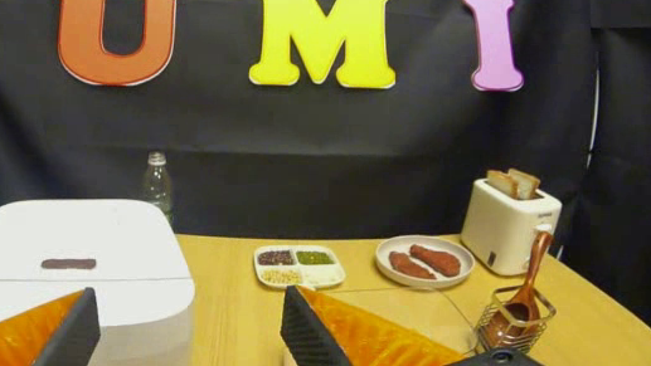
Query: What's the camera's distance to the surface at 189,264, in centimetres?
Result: 66.6 cm
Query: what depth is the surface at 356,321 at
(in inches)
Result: 5.0 in
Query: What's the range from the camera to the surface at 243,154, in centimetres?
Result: 85.0 cm
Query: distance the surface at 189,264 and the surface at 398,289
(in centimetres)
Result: 35.9 cm
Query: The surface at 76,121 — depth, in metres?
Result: 0.724 m
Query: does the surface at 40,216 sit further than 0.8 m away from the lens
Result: no
